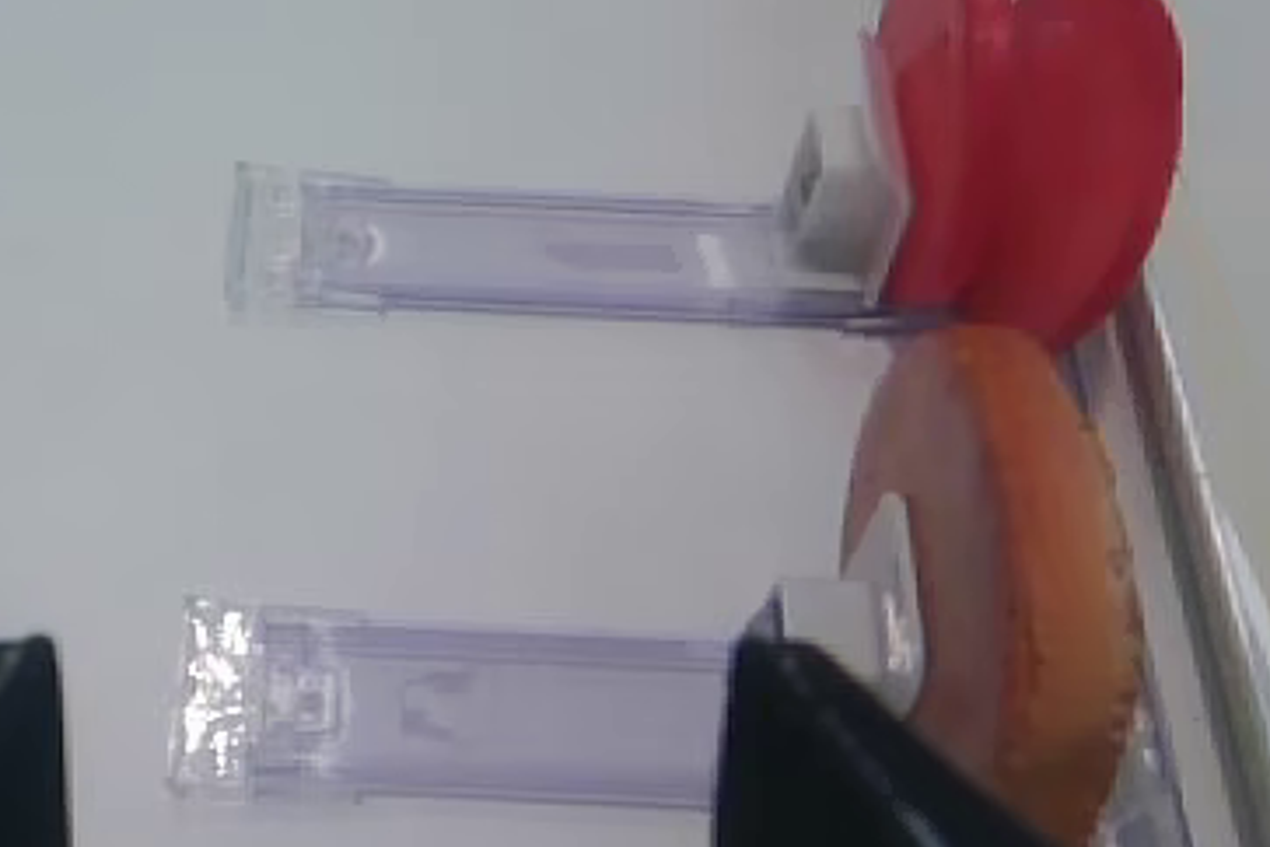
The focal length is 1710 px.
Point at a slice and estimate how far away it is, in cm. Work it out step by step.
Pixel: (974, 435)
Opposite edges: (916, 339), (1094, 826)
Apparent size = √((1094 − 916)² + (826 − 339)²) = 519 px
Actual size ≈ 8.1 cm
Depth = focal length × actual size ÷ apparent size = 1710 × 8.1 ÷ 519 = 26.7 cm
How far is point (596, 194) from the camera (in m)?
0.410
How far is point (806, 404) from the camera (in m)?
0.375
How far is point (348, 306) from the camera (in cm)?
38.9
